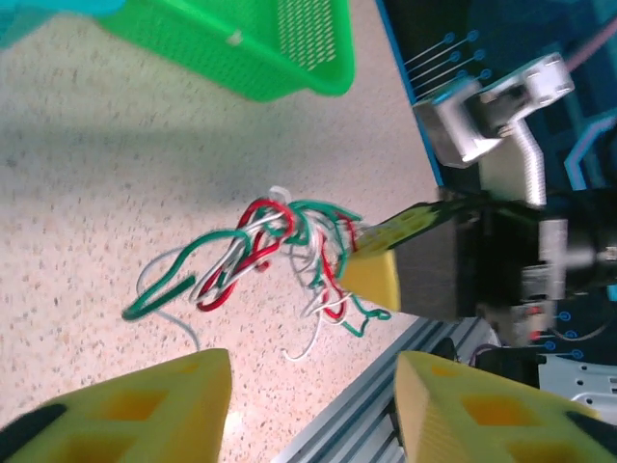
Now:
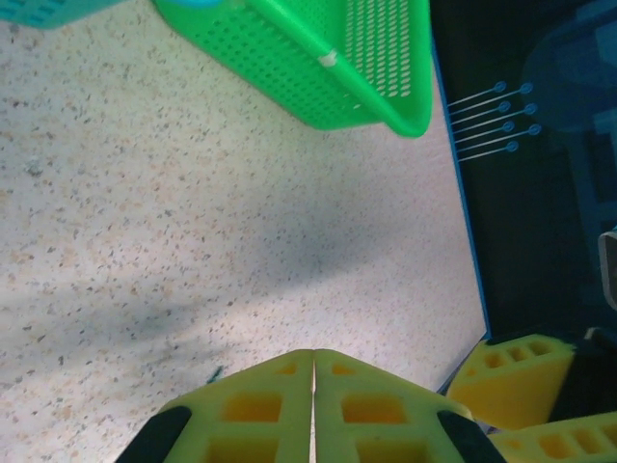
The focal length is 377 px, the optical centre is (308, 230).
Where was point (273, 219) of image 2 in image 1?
[225, 184]
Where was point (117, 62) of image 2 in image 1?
[65, 69]
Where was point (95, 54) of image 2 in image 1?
[46, 65]
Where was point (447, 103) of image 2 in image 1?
[404, 62]
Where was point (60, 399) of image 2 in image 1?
[59, 331]
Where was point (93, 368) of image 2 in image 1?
[82, 308]
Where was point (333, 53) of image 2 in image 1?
[236, 33]
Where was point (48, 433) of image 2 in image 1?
[55, 354]
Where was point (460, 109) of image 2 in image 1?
[416, 66]
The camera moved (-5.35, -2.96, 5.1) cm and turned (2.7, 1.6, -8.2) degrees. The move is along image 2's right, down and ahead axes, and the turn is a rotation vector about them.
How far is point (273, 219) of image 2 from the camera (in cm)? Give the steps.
In image 1: (225, 184)
Lens distortion: small
With the camera's turn undone = (225, 184) rotated by (-2.7, -1.6, 8.2) degrees = (221, 190)
Disparity in x = 221 - 273 = -52 px
Pixels from centre = 221 - 308 = -87 px
Depth = (focal length * move right - pixels from centre * move ahead) / disparity = (377 * (-5.35) - (-87) * 5.1) / (-52) = (-2016.95 - (-443.7)) / (-52) = -1573.25 / (-52) = 30.3 cm
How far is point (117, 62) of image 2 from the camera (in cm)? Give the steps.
In image 1: (65, 69)
Lens distortion: small
With the camera's turn undone = (65, 69) rotated by (-2.7, -1.6, 8.2) degrees = (80, 54)
Disparity in x = 80 - 117 = -37 px
Pixels from centre = 80 - 308 = -228 px
Depth = (focal length * move right - pixels from centre * move ahead) / disparity = (377 * (-5.35) - (-228) * 5.1) / (-37) = (-2016.95 - (-1162.8)) / (-37) = -854.15 / (-37) = 23.1 cm
